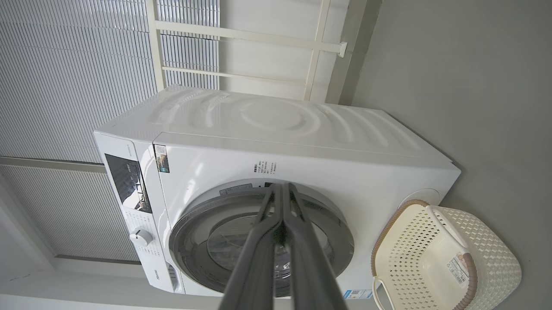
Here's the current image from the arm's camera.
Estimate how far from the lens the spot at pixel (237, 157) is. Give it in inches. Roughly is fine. 17 in from the camera.
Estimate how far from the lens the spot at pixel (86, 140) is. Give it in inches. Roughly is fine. 58 in from the camera.
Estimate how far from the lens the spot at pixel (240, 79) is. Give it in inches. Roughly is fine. 52 in from the camera.
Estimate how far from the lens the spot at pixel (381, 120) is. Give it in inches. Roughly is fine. 29 in from the camera.
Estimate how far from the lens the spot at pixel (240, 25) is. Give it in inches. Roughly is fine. 46 in from the camera.
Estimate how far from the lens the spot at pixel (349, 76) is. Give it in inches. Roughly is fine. 44 in from the camera.
